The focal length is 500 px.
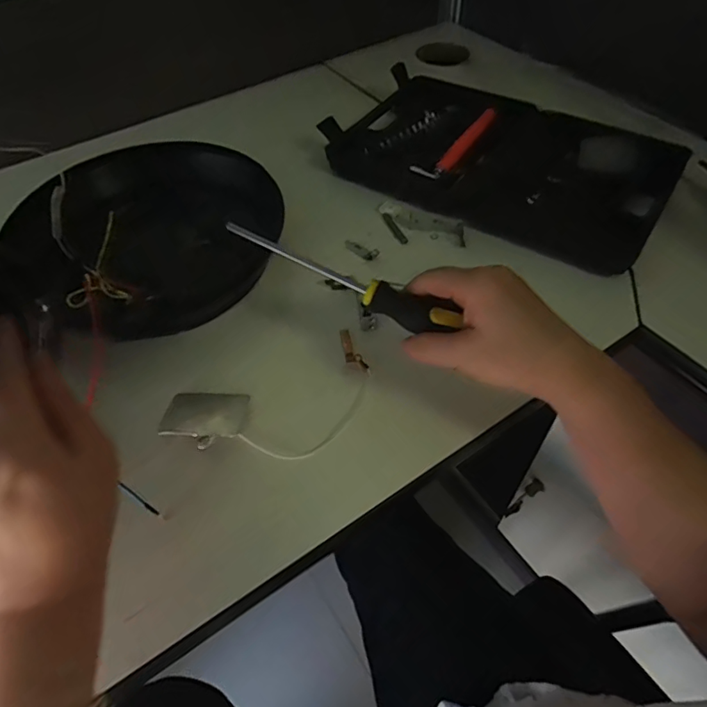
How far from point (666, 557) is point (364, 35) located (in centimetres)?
83.1

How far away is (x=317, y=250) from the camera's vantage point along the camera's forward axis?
502mm

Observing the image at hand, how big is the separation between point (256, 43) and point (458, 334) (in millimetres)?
635

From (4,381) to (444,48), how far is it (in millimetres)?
747

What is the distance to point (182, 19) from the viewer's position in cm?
63.1

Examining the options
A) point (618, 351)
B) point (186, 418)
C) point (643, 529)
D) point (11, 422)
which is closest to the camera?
point (11, 422)

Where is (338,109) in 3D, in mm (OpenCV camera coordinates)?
(-20, -327, 674)

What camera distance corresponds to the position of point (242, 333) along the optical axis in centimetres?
44.0

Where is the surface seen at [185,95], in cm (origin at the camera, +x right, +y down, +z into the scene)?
(-23.0, -35.3, 68.9)

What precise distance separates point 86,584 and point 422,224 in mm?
412

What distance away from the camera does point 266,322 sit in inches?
17.60

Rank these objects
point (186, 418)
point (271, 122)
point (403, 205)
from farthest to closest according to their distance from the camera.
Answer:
point (271, 122)
point (403, 205)
point (186, 418)

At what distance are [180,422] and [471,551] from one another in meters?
0.879

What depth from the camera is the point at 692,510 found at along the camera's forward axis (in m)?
0.301

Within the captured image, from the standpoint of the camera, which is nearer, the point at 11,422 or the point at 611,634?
the point at 11,422

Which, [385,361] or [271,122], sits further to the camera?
[271,122]

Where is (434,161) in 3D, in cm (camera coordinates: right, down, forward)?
(8.7, -20.7, 54.3)

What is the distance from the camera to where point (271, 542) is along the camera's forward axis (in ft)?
1.145

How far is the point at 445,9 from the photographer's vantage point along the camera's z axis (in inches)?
32.53

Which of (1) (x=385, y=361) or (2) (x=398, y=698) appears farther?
(2) (x=398, y=698)

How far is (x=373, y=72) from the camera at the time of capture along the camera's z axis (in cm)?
70.9

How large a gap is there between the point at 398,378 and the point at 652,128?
0.481 m

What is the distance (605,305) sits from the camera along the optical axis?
0.455 m
